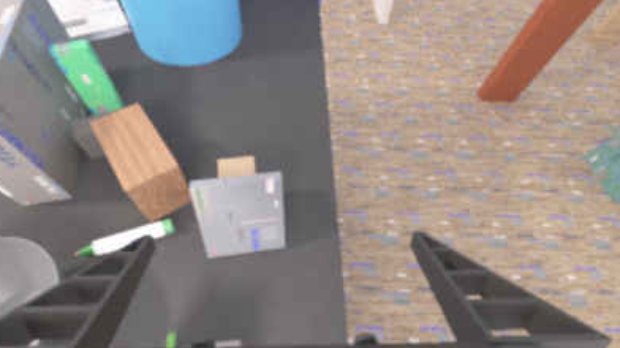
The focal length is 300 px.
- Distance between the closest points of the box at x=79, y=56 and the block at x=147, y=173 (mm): 94 mm
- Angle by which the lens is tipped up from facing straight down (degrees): 35 deg
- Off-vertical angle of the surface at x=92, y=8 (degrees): 90 deg
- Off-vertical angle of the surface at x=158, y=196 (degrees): 0 deg
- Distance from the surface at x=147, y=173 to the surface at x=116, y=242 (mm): 94 mm
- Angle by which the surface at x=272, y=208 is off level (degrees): 68 deg
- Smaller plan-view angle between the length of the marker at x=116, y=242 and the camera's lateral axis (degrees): 23 deg
